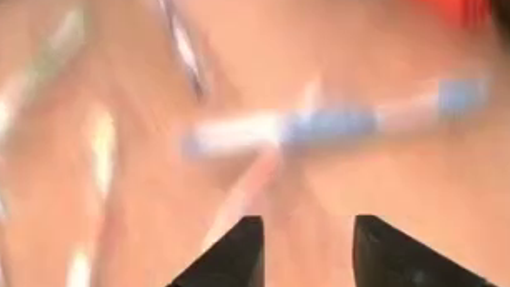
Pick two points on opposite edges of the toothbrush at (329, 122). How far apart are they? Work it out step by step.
Physical size ≈ 19.5 cm
Opposite edges: (182, 148), (486, 95)
Apparent size = √((486 - 182)² + (148 - 95)²) = 309 px
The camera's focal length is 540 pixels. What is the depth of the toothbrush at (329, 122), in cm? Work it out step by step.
Distance = focal length × physical size / apparent size = 540 × 19.5 / 309 = 34.1 cm
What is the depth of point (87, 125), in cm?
40.6
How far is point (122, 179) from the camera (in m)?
0.356
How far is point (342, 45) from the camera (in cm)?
39.5
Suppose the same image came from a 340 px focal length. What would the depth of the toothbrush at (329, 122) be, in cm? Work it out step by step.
Distance = focal length × physical size / apparent size = 340 × 19.5 / 309 = 21.5 cm
